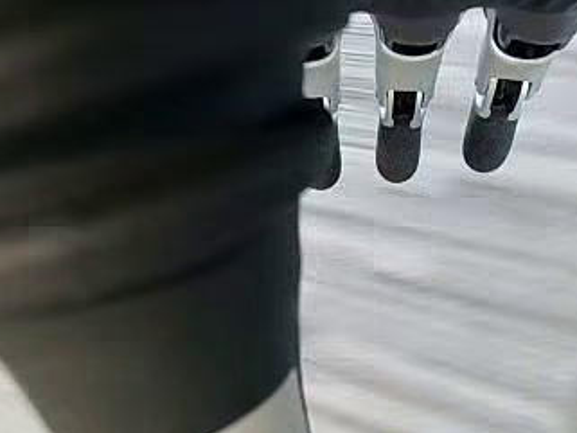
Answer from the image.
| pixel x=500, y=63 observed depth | 134 mm |
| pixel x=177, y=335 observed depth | 59 mm |
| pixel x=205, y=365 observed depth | 62 mm |
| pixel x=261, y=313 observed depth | 65 mm |
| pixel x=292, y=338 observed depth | 71 mm |
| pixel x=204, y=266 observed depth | 58 mm |
